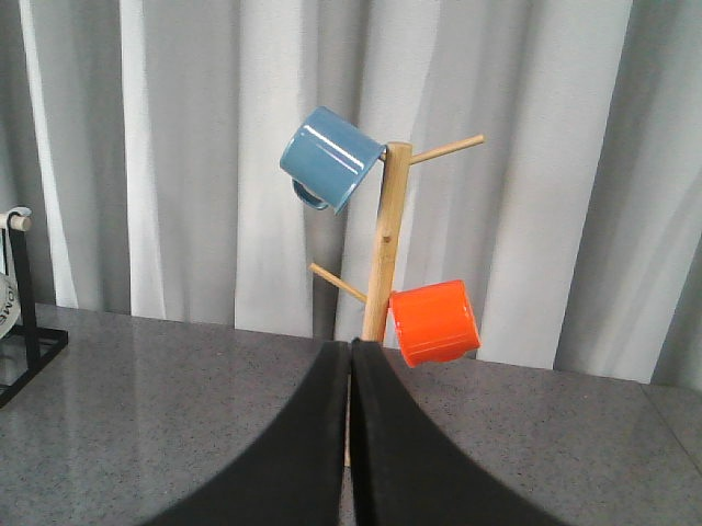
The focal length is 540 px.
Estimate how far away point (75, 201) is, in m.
0.665
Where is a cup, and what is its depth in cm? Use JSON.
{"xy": [327, 158], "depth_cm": 44.3}
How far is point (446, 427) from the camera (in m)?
0.565
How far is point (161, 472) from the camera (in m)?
0.474
